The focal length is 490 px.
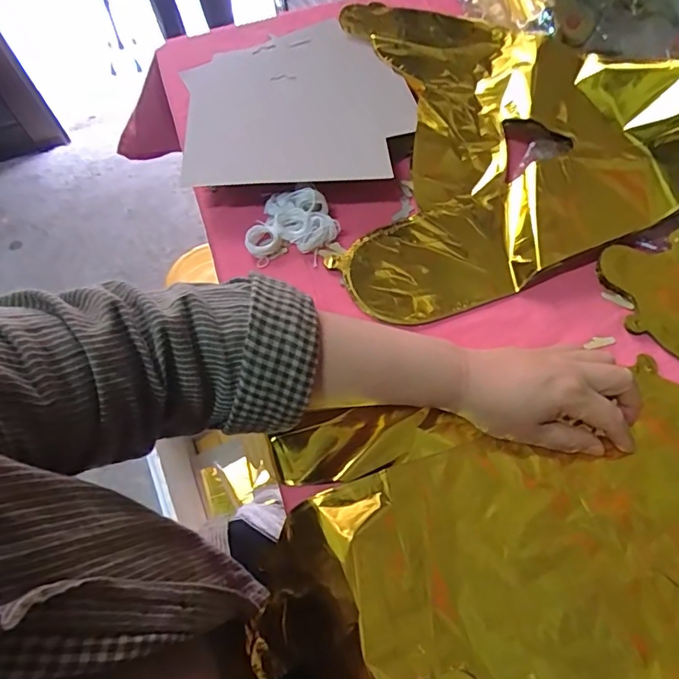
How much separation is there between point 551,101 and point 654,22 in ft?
0.570

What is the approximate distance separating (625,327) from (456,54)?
1.116ft

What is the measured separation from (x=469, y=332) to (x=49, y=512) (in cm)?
31.7

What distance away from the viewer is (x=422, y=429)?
368mm

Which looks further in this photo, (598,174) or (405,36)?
(405,36)

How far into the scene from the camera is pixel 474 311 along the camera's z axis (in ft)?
1.377

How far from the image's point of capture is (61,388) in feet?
0.819

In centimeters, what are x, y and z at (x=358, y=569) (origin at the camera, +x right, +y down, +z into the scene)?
(1.1, 14.2, 30.3)

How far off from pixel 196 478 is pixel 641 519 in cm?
85.1

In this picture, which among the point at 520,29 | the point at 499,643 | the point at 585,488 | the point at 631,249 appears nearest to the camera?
the point at 499,643

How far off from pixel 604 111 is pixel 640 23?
0.467 ft

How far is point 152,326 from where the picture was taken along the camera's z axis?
291 mm

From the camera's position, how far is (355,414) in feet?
1.206

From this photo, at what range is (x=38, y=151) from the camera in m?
1.646

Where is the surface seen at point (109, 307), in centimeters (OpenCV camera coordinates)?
(-13.5, -1.9, 28.7)

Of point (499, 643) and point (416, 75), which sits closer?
point (499, 643)

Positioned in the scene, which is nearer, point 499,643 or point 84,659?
point 84,659

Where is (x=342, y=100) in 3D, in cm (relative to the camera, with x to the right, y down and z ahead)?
(0.4, -29.9, 61.2)

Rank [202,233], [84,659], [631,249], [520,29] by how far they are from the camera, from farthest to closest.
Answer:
[202,233]
[520,29]
[631,249]
[84,659]

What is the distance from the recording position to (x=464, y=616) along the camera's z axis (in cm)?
29.8

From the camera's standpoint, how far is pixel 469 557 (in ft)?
1.052

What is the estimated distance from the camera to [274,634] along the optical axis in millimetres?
326

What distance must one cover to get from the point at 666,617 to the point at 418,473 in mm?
172
